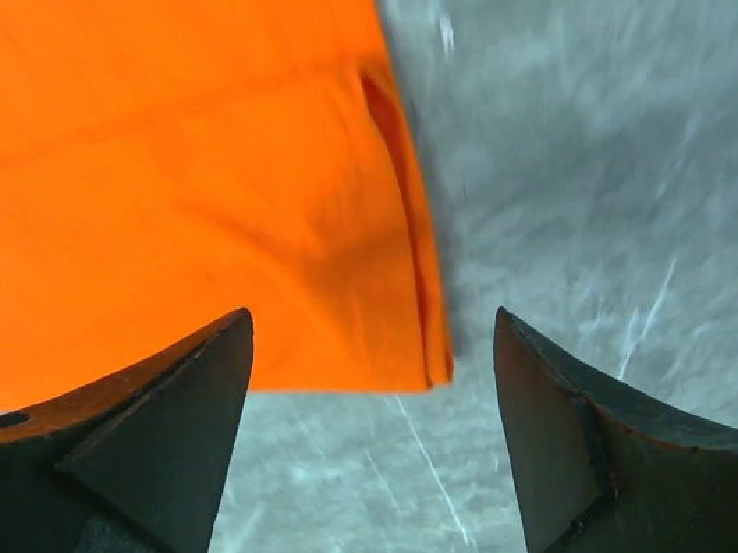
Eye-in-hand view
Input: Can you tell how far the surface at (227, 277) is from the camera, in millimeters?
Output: about 199 mm
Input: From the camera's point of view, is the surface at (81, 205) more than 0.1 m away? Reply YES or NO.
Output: YES
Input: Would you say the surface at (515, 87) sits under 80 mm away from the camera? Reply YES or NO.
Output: NO
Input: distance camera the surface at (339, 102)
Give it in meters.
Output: about 0.166 m
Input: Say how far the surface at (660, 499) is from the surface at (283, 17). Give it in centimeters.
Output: about 15.2 cm
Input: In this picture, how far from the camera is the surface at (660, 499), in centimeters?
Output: about 5.6 cm
